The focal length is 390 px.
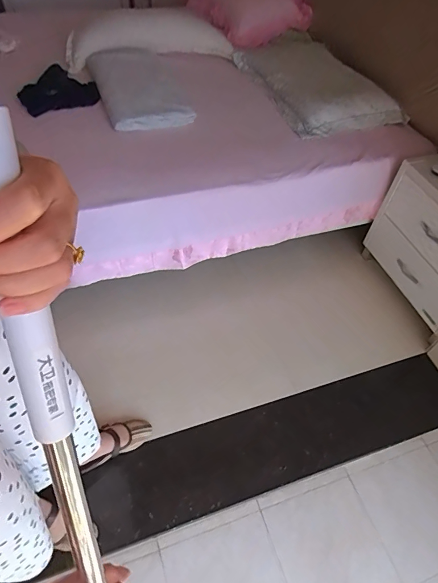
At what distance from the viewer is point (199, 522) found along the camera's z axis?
3.564ft

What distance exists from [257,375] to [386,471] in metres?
0.50

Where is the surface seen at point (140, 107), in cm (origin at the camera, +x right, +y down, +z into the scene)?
(-30.7, -72.1, 152.4)

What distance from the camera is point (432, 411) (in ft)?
4.44

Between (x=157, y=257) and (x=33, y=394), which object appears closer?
(x=33, y=394)

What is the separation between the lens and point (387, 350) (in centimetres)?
157.9

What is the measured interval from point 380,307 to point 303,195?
1.923ft

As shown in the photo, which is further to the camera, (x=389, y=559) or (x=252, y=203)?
(x=252, y=203)

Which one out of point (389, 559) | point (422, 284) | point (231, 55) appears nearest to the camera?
point (389, 559)

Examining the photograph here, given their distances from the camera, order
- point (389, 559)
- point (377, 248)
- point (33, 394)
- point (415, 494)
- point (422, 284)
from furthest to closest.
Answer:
point (377, 248), point (422, 284), point (415, 494), point (389, 559), point (33, 394)

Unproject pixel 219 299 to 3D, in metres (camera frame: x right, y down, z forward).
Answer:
(0.001, 0.031, 1.576)

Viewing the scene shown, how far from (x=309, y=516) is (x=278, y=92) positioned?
5.303 feet

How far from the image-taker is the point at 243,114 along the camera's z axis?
162.4 centimetres

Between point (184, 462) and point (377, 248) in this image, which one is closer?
point (184, 462)

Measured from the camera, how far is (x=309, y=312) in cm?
173.9

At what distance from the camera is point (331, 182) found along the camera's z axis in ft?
4.75

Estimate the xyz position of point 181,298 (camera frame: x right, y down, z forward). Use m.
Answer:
(-0.146, 0.028, 1.523)

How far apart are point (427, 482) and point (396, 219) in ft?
3.00

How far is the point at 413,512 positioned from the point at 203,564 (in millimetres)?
632

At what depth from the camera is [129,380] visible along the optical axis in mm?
1278

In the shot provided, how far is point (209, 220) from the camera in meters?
1.41

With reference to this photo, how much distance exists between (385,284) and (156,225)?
3.219 feet

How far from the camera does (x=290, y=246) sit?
1797mm
